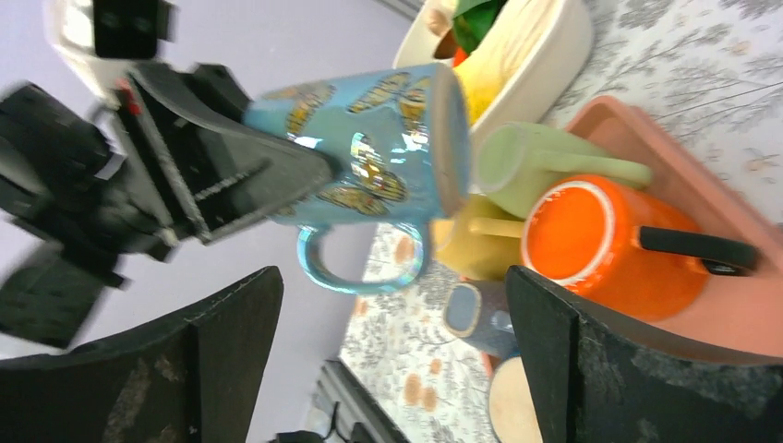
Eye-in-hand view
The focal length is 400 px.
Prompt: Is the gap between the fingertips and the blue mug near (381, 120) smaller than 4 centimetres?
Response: Nope

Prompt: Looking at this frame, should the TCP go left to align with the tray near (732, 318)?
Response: Nope

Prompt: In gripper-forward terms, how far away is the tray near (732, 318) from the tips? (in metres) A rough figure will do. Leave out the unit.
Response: 0.03

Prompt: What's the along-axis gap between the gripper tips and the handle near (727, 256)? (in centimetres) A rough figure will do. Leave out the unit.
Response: 4

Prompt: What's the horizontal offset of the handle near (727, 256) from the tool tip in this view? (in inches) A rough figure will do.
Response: right by 7

